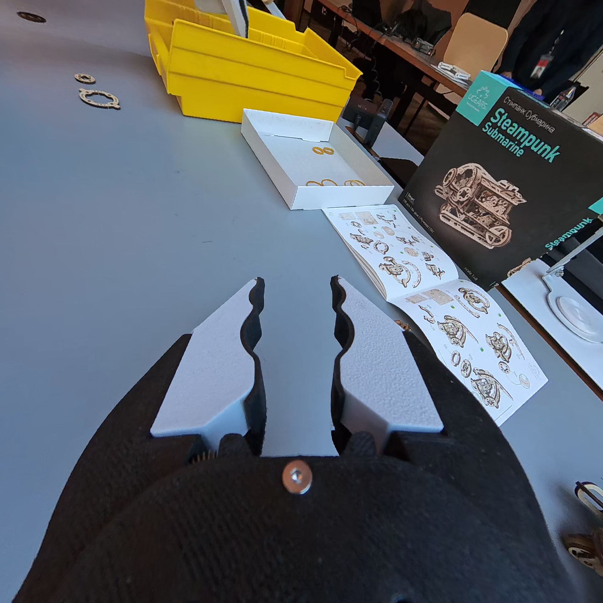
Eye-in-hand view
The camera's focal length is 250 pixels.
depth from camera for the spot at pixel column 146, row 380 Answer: about 7.5 centimeters
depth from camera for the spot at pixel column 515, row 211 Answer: about 28.9 centimeters
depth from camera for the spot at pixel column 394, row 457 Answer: about 6.3 centimeters
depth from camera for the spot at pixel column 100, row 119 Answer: about 31.0 centimeters
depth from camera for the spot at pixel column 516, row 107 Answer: about 26.9 centimeters
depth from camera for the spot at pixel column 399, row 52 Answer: about 161.8 centimeters
